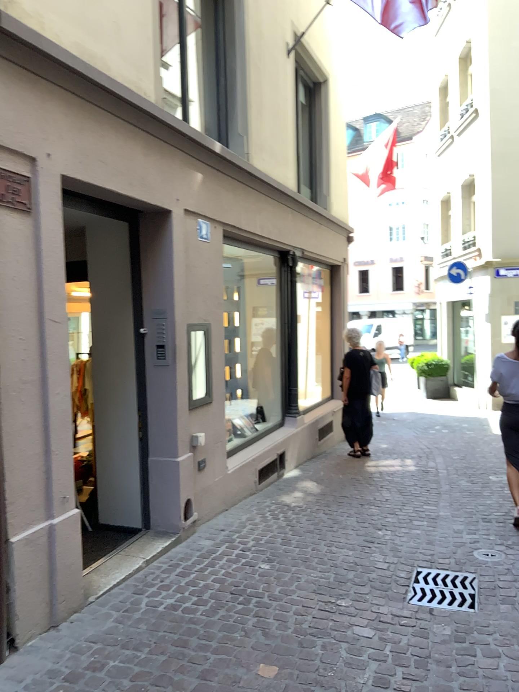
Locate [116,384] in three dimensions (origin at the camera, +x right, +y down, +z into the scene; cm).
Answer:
(-110, 30, 441)

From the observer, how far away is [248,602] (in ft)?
10.4

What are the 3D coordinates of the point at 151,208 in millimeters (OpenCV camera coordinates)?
(-735, -915, 3906)

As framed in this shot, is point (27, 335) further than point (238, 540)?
No

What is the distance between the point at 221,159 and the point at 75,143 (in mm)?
1850

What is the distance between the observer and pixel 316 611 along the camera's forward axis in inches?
122

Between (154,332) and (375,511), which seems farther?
(375,511)

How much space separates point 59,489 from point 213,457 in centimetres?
186

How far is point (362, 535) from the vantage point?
4281 millimetres

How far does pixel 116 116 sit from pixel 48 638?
283 cm

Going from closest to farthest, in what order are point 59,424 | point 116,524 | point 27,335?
point 27,335 < point 59,424 < point 116,524

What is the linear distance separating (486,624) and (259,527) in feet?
6.05

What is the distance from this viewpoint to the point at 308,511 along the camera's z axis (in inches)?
189

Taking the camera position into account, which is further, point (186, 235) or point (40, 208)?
point (186, 235)

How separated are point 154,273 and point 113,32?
1518 millimetres

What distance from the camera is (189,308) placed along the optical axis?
172 inches

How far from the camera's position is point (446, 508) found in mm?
4906

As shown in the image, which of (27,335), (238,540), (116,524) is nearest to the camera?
(27,335)

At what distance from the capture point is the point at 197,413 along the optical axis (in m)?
4.50

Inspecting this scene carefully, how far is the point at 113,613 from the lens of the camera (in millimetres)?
3023

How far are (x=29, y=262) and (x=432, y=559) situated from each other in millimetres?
3091

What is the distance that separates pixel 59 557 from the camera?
2.93m

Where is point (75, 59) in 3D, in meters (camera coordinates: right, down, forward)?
(-0.94, -1.44, 2.94)
